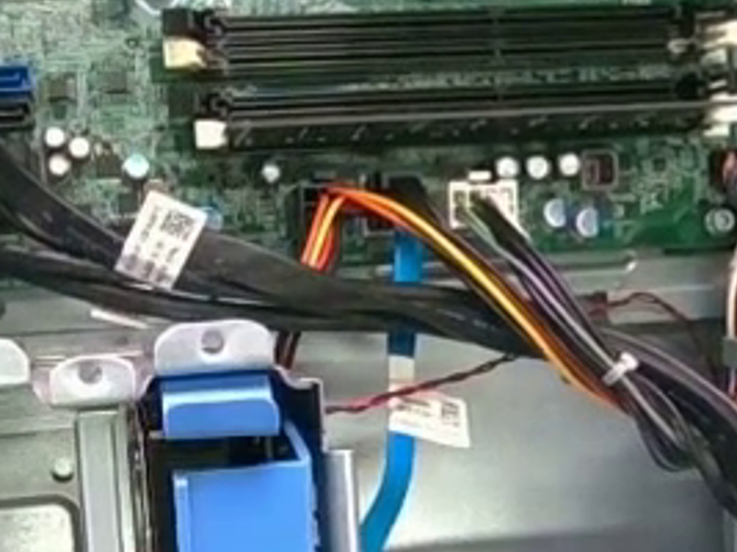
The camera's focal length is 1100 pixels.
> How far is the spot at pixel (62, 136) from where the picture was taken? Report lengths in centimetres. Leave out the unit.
28
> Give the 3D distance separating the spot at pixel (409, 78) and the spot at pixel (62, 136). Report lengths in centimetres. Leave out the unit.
10
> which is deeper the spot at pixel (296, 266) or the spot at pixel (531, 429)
spot at pixel (531, 429)
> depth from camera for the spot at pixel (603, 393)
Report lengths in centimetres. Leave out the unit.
27
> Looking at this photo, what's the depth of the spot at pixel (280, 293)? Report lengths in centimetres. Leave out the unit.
24
